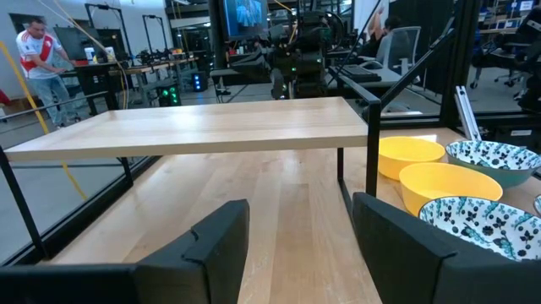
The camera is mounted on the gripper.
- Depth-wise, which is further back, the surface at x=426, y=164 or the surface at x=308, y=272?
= surface at x=426, y=164
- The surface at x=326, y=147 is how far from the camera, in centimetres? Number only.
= 28.1
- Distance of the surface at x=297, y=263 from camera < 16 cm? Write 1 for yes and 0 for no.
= 0
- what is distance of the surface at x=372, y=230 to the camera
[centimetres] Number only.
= 8.8
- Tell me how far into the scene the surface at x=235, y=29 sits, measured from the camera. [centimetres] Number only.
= 118.2
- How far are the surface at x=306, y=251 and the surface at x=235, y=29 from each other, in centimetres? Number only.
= 109.0
